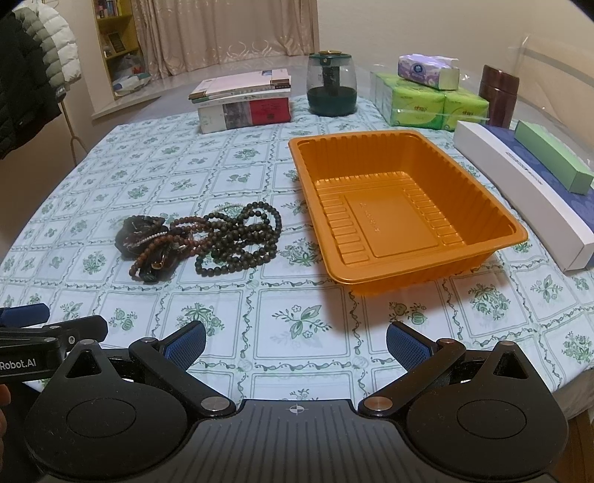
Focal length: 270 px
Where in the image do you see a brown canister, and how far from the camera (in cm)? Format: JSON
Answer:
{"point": [499, 94], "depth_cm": 46.6}
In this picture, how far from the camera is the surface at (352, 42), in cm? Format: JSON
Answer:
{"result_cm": 105.2}
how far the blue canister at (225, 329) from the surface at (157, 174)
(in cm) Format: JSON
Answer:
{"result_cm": null}
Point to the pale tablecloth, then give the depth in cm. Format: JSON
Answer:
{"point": [208, 297], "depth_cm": 26.9}
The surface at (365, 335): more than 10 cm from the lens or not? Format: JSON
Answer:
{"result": true}
